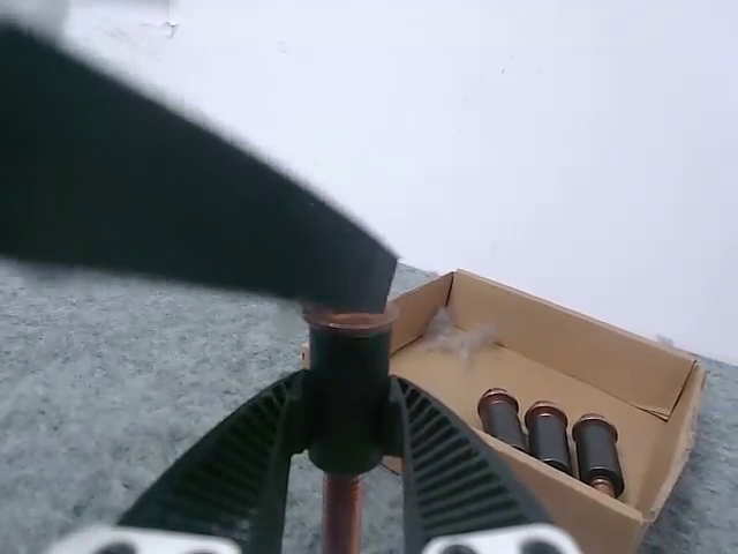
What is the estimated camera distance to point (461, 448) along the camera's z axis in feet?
0.320

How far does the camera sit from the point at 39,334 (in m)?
0.296

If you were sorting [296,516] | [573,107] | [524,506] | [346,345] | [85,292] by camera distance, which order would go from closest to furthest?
[524,506], [346,345], [296,516], [85,292], [573,107]

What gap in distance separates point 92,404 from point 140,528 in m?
0.199

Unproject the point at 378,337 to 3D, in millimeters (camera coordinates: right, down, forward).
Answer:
(0, 13, 116)

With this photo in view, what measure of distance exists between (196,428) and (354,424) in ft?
0.507

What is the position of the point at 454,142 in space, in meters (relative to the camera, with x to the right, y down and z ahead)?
(0.069, -0.124, 0.478)

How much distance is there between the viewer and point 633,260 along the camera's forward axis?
0.437 metres

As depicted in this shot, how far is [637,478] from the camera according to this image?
27.3 centimetres

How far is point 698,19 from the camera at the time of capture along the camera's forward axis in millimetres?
366

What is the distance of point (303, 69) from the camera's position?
1.738 ft

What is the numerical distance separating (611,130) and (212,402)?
14.01 inches

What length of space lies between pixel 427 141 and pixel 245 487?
44.0 cm

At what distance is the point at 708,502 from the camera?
0.808 feet

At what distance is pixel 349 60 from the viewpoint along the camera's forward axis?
50.2 cm

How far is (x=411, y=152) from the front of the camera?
1.647 ft

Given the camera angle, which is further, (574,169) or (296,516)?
(574,169)

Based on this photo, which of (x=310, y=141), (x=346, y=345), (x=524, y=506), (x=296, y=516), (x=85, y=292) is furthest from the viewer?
(x=310, y=141)

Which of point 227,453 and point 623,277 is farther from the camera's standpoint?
point 623,277

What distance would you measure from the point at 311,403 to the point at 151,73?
63.7cm

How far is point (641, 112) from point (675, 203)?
0.076 meters

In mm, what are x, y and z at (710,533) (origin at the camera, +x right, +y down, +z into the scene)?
(144, 111, 225)

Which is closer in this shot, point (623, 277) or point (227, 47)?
point (623, 277)
